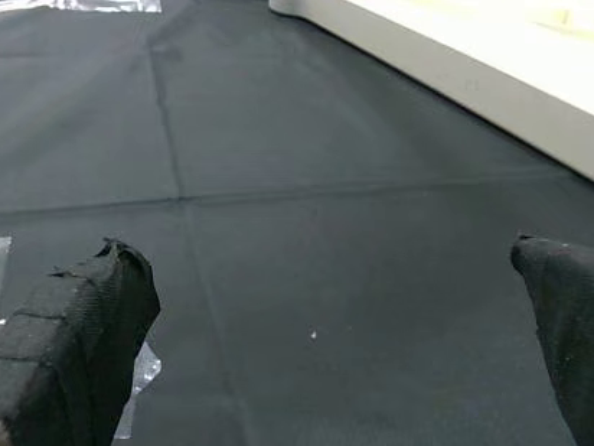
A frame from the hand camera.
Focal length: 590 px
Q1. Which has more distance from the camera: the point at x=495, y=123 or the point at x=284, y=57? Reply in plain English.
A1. The point at x=284, y=57, I'd say.

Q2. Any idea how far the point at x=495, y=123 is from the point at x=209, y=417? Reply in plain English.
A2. That's roughly 0.295 meters.

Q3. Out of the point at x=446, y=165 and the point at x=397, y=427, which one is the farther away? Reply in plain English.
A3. The point at x=446, y=165 is further away.

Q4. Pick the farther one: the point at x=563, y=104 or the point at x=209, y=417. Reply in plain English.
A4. The point at x=563, y=104, I'd say.

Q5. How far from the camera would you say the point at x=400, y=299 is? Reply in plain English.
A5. Around 0.239 meters.

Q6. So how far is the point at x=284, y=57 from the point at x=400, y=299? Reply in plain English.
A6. 0.291 meters or so.

